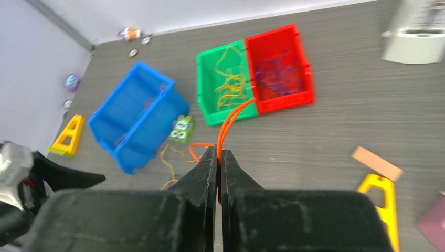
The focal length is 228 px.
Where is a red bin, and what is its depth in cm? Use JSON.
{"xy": [285, 102], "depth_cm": 47.7}
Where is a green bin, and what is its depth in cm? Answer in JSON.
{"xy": [201, 86], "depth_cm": 51.9}
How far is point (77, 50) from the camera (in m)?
0.890
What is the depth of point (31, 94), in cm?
74.8
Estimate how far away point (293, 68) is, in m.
0.536
